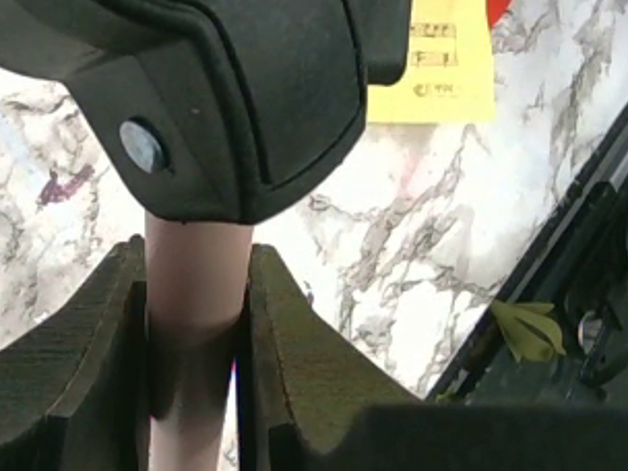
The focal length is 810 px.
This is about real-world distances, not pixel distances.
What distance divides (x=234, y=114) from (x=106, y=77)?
13mm

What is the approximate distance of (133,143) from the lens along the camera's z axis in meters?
0.07

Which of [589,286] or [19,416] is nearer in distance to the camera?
[19,416]

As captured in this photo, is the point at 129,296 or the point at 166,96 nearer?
the point at 166,96

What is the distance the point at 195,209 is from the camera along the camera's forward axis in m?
0.08

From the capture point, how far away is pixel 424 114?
0.44m

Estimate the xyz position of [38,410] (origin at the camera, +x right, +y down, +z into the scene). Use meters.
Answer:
(-0.026, 0.016, 0.074)

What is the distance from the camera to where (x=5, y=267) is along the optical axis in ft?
0.95

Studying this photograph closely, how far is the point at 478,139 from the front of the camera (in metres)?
0.48

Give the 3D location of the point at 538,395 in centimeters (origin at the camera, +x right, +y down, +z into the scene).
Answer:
(13.1, 9.3, 50.3)

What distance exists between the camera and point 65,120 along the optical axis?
12.00 inches

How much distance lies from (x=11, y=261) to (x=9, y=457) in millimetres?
255

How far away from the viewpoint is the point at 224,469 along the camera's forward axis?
354 mm

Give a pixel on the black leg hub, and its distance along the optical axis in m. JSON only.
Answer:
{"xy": [186, 69], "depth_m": 0.064}

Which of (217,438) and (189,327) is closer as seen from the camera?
(189,327)

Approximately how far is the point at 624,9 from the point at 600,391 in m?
0.27

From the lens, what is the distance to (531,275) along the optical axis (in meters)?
0.51

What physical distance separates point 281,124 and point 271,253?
0.07 meters
